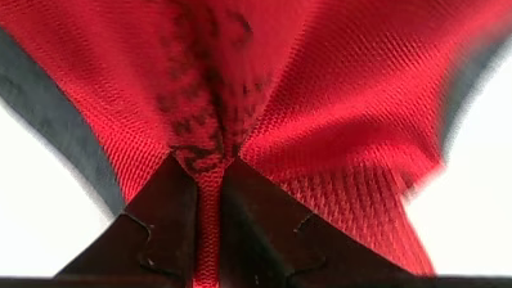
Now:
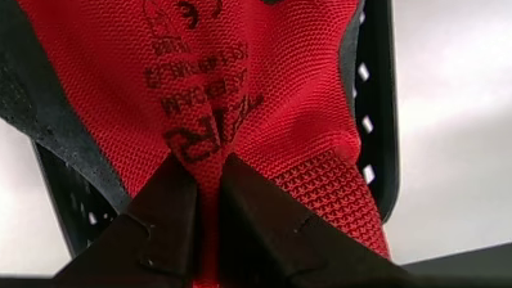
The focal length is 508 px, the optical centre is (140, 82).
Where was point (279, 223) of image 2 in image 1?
on the gripper
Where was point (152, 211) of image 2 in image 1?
on the gripper
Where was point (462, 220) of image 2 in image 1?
out of view
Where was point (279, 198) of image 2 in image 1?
on the gripper
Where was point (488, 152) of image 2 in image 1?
out of view
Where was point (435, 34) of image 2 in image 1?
out of view
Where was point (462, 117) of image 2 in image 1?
out of view
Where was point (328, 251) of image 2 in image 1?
on the gripper
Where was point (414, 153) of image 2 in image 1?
out of view
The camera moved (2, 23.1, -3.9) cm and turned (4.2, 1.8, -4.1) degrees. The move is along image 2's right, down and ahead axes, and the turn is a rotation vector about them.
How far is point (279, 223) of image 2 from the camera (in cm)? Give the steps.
In image 1: it moves with the camera, so can't triangulate
Depth by eye ≈ 6.9 cm
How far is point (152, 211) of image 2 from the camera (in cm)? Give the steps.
In image 1: it moves with the camera, so can't triangulate
Depth by eye ≈ 7.4 cm
